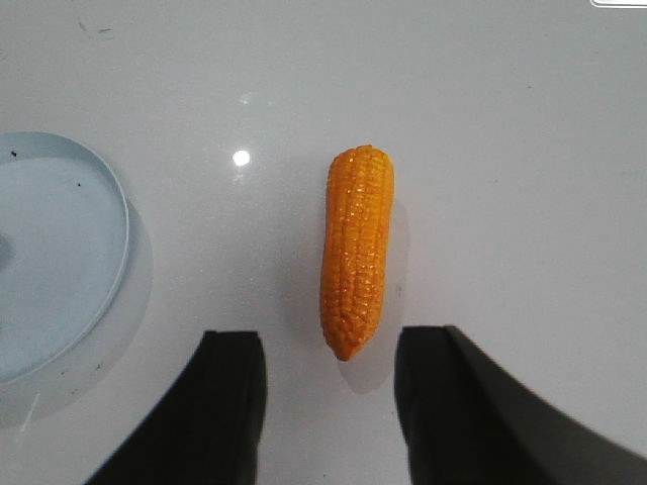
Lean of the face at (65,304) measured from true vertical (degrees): 89
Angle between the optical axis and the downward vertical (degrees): 21
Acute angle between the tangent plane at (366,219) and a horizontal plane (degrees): 14
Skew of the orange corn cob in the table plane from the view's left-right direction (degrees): 86
